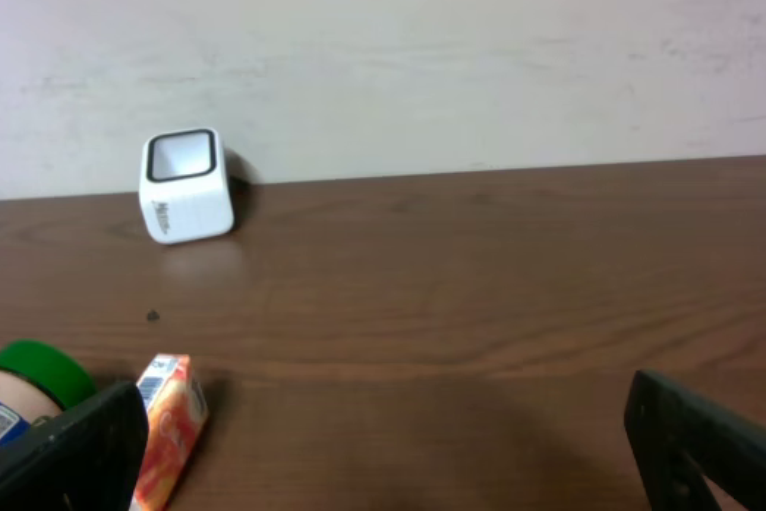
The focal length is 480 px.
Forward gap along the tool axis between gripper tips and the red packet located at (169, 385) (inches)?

5.1 inches

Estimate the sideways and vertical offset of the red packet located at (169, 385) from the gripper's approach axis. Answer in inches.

4.5 inches left; 4.1 inches down

